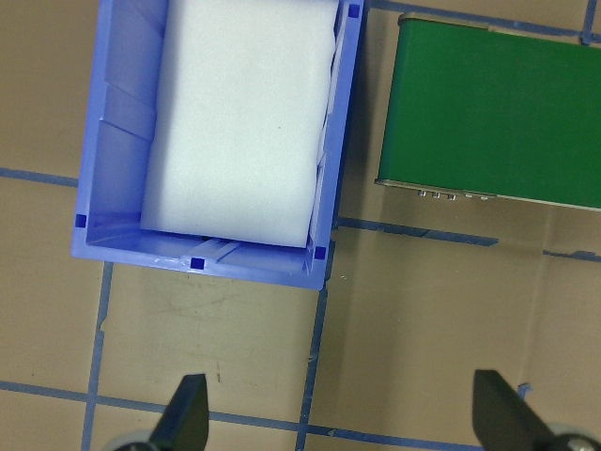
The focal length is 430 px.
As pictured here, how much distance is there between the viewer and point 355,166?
0.48 metres

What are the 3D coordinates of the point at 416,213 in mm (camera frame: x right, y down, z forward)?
(123, -13, 478)

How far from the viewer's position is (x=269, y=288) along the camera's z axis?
48.2cm

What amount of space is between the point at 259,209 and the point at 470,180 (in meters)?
0.21

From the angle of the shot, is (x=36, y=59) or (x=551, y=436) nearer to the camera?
(x=551, y=436)

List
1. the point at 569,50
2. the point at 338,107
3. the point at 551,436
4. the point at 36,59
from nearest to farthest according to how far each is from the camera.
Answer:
the point at 551,436, the point at 338,107, the point at 569,50, the point at 36,59

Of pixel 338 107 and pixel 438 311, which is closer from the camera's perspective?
pixel 338 107

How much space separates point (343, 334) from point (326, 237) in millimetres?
183

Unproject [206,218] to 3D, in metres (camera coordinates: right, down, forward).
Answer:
(-0.101, -0.008, 0.447)

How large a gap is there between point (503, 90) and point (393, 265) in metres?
0.20

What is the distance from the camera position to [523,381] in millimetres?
487

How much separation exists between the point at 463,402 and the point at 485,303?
0.375 feet

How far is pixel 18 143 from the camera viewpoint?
475 mm

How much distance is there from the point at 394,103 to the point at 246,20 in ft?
0.57

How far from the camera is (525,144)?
40.6 cm

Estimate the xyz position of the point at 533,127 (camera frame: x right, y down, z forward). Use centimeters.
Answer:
(21.4, -9.2, 40.5)

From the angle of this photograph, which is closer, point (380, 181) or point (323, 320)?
point (380, 181)

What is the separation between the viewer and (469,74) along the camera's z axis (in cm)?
40.3

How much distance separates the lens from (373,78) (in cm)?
47.2

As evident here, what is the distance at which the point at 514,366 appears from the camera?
48.6 centimetres

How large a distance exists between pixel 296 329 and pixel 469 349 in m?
0.19

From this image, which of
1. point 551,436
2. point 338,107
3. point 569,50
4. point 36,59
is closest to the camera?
point 551,436

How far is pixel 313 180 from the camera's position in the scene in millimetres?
447
